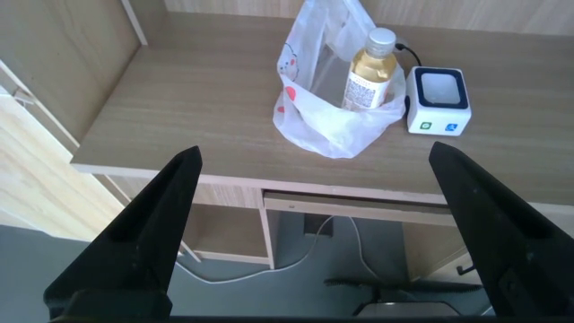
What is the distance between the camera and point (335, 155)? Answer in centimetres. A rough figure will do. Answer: 47 centimetres
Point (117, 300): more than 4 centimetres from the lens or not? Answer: yes
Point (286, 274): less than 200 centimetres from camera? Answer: yes
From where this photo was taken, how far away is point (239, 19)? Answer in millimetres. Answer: 726 millimetres
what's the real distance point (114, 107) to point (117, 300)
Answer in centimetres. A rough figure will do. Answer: 58 centimetres
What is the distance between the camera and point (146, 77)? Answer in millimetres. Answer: 601 millimetres
